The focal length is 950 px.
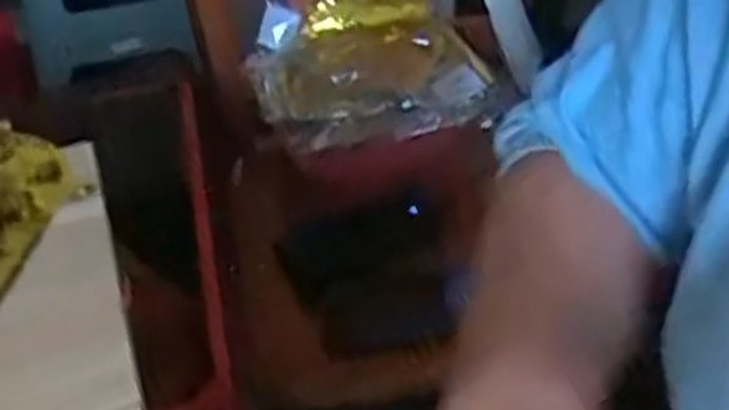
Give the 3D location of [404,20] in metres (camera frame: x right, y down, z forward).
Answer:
(0.048, -0.222, 1.135)

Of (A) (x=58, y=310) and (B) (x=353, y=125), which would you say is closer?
(A) (x=58, y=310)

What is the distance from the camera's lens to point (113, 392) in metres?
0.391

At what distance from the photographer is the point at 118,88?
1864 mm

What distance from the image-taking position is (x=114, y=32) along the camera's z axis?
7.105 ft

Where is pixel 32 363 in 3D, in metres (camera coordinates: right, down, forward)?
(-0.142, 0.068, 0.407)

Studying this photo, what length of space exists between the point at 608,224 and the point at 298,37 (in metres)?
0.762

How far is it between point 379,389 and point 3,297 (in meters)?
0.468

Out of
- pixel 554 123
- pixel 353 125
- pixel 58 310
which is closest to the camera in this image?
pixel 554 123

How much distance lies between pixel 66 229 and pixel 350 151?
0.484 metres

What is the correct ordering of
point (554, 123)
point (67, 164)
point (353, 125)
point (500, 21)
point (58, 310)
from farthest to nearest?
point (500, 21) > point (353, 125) > point (67, 164) > point (58, 310) > point (554, 123)

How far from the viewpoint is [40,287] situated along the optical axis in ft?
1.451

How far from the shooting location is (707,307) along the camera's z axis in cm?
28.1

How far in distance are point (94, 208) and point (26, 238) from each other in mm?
36

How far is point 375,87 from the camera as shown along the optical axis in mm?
992

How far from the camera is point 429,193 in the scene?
0.967 meters

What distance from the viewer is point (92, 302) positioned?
429mm

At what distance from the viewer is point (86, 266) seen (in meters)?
0.451

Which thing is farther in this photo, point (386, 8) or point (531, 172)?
point (386, 8)

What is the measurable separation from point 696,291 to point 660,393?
0.114 feet

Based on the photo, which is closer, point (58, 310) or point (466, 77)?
point (58, 310)

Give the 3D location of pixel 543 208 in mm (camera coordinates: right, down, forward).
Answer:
(75, 2, 397)

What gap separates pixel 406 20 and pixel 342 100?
20.7 cm
